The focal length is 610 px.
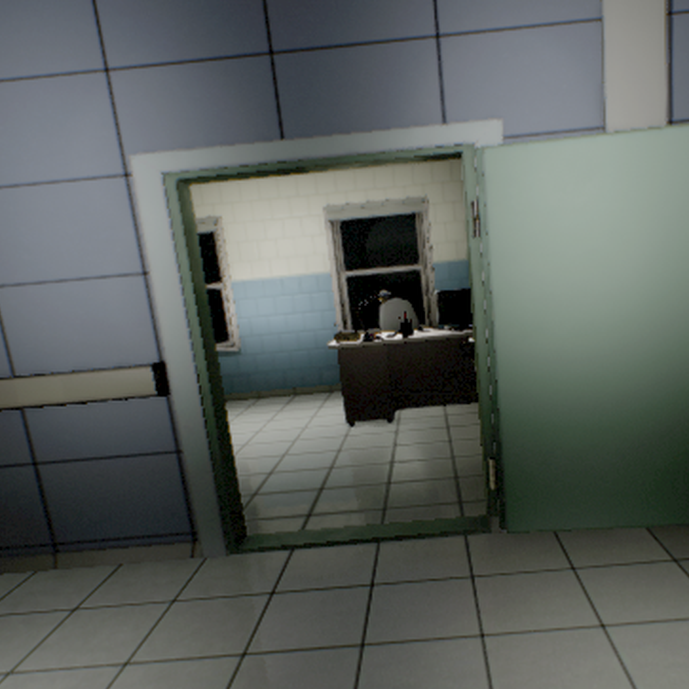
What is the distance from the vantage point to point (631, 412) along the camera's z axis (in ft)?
9.82

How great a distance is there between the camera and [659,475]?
2994 millimetres

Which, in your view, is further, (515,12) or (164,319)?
(164,319)

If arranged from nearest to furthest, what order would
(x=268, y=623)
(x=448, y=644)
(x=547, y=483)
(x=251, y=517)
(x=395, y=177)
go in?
(x=448, y=644) < (x=268, y=623) < (x=547, y=483) < (x=251, y=517) < (x=395, y=177)

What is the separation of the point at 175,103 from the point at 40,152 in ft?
2.42

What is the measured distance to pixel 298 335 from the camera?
845cm

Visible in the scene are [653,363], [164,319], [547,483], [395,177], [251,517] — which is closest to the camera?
[653,363]

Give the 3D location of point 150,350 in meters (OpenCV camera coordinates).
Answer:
(-1.02, 0.05, 3.46)

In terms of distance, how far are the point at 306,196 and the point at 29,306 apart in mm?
5158

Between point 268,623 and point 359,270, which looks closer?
point 268,623

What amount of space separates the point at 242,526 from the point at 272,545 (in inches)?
9.8

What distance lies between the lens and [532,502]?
3.16 m

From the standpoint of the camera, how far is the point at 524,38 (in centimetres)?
303

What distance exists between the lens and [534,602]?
254 centimetres

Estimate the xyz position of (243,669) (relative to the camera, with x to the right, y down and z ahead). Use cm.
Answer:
(-40, 132, 240)

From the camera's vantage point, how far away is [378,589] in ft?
9.41

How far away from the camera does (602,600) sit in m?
2.47

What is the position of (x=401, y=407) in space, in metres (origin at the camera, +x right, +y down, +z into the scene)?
(0.61, 0.67, 6.22)

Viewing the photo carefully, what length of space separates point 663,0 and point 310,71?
5.64 feet

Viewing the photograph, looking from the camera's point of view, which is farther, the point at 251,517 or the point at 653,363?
the point at 251,517

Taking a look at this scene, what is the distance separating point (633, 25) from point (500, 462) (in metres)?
2.25

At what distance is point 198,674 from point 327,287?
628cm

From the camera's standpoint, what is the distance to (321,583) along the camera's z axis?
3015 millimetres
